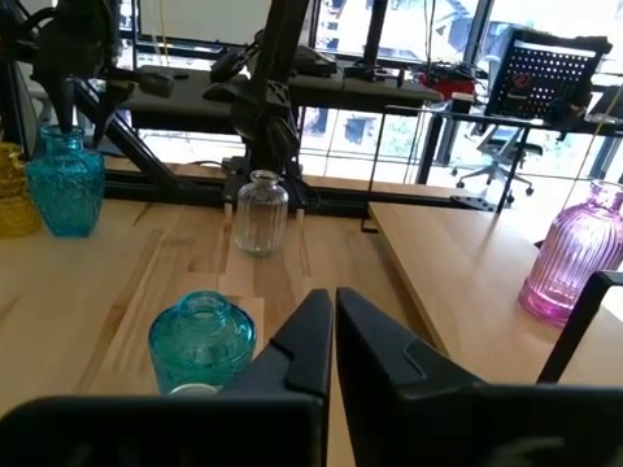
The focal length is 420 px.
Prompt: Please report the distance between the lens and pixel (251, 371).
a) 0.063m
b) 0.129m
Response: a)

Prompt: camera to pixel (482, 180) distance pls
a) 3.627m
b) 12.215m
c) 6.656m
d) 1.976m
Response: a)

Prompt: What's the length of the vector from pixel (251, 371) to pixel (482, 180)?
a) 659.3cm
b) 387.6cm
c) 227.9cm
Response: b)

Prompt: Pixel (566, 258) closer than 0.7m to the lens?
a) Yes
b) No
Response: a)

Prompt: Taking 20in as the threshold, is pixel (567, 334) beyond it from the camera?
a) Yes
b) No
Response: b)

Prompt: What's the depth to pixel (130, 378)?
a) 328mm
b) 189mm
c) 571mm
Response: a)

